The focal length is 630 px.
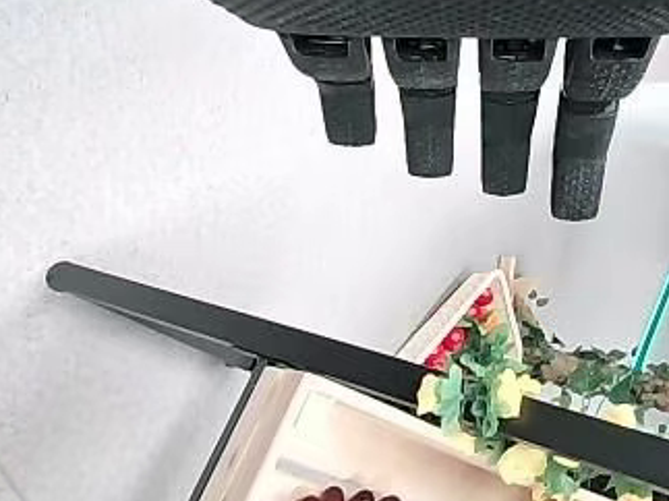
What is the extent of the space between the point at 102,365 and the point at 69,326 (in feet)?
0.212

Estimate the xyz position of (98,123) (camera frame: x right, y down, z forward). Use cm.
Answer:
(-24.7, -13.9, 73.7)

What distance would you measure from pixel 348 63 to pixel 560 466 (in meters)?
0.364

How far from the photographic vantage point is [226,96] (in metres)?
0.863

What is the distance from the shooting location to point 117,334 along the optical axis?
2.585ft

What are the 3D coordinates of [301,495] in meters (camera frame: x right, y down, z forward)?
(-0.021, 0.178, 0.478)

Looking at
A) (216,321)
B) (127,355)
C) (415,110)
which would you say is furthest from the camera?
(127,355)

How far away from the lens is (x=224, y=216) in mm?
891

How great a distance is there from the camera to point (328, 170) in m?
1.044

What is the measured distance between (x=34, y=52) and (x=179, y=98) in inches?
6.57

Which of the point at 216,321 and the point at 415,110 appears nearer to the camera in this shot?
the point at 415,110

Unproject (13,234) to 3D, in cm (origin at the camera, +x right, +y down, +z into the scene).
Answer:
(-30.5, -1.7, 68.8)

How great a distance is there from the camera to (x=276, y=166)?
3.114 feet

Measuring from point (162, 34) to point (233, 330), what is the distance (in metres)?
0.392

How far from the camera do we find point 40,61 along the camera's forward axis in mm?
683

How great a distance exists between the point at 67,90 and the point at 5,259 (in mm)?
180

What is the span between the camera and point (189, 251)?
85.4 centimetres

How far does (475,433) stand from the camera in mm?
426

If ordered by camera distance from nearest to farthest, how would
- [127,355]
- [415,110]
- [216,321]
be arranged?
[415,110]
[216,321]
[127,355]

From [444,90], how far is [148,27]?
2.240ft

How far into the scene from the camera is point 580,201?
0.550 ft

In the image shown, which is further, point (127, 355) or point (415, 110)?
point (127, 355)

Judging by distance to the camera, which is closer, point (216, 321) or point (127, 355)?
point (216, 321)
